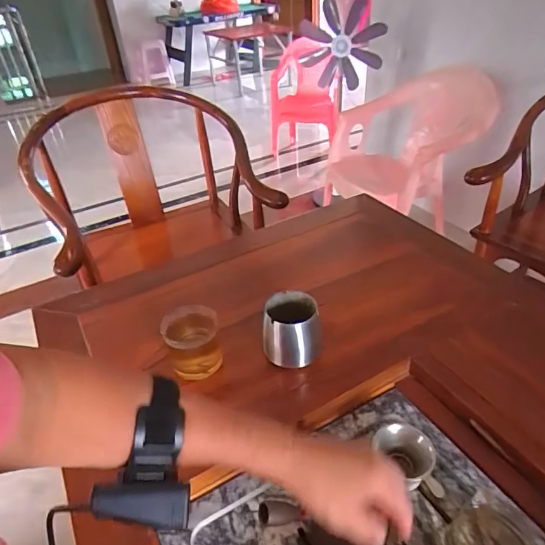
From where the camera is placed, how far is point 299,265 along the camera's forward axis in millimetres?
833

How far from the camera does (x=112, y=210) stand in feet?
8.037

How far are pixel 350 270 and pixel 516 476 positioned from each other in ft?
1.350

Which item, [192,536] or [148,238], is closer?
[192,536]

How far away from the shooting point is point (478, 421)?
0.557 metres

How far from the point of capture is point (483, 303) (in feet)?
2.357

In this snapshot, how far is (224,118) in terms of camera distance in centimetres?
136.5

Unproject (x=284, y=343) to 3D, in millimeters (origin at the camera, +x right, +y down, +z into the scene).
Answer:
(17, 100, 604)

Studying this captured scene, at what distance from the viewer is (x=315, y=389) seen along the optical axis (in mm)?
608

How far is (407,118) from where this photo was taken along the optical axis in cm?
191.6

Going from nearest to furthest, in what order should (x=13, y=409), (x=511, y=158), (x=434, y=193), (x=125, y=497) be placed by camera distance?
1. (x=13, y=409)
2. (x=125, y=497)
3. (x=511, y=158)
4. (x=434, y=193)

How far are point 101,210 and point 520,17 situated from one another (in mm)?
2152

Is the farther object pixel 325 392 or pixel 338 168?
pixel 338 168

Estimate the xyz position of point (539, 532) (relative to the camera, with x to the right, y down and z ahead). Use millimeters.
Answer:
(291, 283, 471)

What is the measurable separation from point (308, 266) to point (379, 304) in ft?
0.536

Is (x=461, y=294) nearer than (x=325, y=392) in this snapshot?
No

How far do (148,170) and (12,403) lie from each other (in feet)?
4.561

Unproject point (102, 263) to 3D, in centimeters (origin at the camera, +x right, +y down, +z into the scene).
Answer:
(-53.7, -2.7, 137.2)

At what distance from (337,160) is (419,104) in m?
0.414

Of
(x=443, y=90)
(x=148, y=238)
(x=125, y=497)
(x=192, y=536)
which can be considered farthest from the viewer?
(x=443, y=90)

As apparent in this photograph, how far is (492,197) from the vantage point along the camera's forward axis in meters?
1.266

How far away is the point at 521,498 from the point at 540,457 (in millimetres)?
53

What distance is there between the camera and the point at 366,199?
1026 mm
